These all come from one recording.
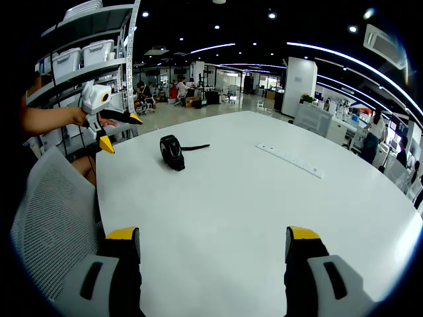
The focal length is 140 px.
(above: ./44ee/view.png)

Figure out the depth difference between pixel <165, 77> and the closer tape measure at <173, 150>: Pixel <165, 77> is 4.85 m farther back.
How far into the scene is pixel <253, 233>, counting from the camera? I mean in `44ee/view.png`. Somewhere near 0.24 m.
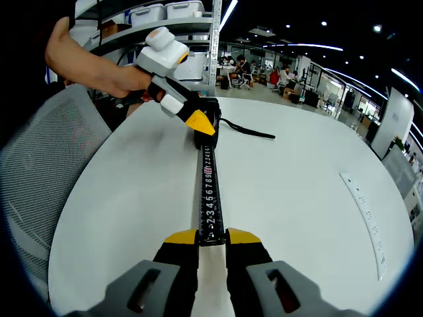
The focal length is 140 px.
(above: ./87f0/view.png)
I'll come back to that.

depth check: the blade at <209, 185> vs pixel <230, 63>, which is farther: Pixel <230, 63> is further away.
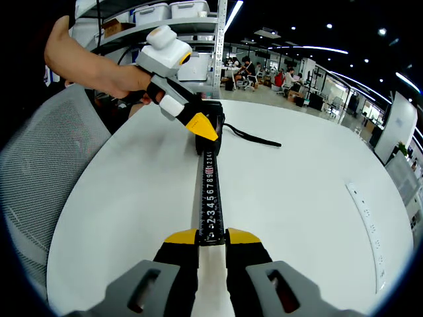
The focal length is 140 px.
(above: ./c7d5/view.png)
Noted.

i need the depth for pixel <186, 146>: Around 0.27 m.
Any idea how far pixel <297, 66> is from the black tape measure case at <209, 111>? approx 6.75 m
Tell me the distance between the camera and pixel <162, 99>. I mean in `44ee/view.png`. 5.22 m or so.
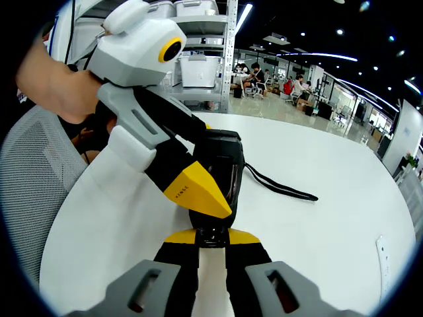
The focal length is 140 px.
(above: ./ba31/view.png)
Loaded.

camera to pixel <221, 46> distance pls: Pixel <221, 46> sits about 1.43 m away.
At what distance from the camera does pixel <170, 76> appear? That's 0.87 m.
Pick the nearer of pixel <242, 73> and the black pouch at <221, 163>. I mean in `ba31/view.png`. The black pouch at <221, 163> is closer.
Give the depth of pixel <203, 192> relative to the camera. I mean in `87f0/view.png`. 0.16 m or so.
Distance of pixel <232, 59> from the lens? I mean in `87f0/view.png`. Somewhere near 3.53 m.
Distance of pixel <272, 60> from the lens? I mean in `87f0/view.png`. 4.40 m from the camera.
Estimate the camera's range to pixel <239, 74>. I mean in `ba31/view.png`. It's roughly 3.37 m from the lens.
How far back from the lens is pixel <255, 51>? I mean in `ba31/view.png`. Approximately 4.27 m.
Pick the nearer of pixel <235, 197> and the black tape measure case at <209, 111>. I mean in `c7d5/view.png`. Should be pixel <235, 197>.
